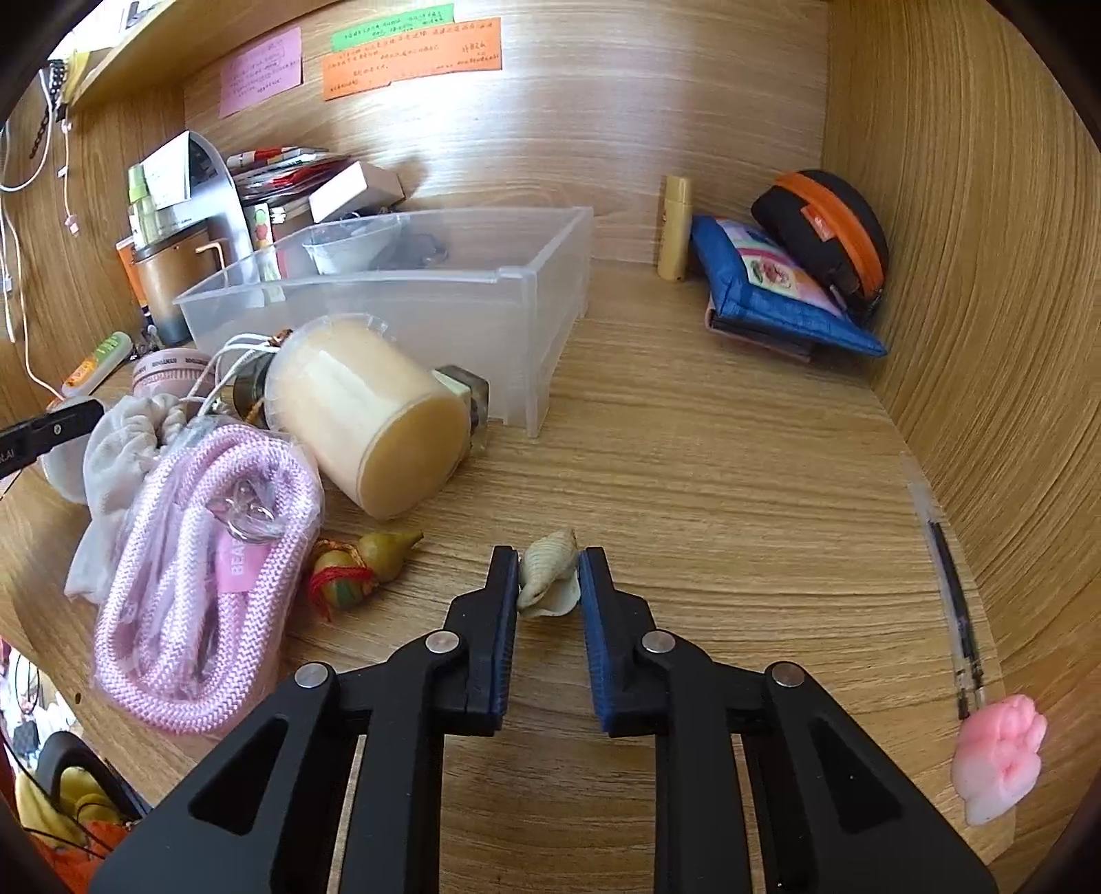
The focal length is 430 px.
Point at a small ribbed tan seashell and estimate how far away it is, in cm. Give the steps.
Position in the image: (548, 566)
Edge pixels: (546, 536), (549, 615)
Size in the image = √((549 - 546)² + (615 - 536)²) = 79 px
Actual size ≈ 2.3 cm
Distance = focal length · actual size / size in the image = 430 · 2.3 / 79 = 12.5 cm
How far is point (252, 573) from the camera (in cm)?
10.7
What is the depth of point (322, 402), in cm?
13.0
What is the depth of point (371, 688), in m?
0.07
